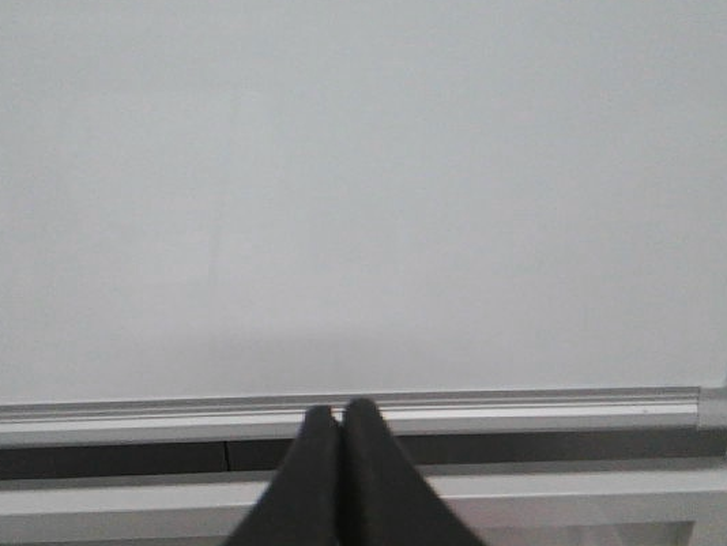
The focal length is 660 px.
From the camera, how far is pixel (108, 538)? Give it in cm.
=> Roughly 29.5 centimeters.
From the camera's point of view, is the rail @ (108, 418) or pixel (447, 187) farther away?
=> The rail @ (108, 418).
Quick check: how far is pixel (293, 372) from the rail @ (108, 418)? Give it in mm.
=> Roughly 78 millimeters.
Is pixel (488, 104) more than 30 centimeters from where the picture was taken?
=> No.
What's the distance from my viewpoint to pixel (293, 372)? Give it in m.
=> Roughly 0.262 meters.
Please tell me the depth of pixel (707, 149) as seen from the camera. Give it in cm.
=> Roughly 22.8 centimeters.
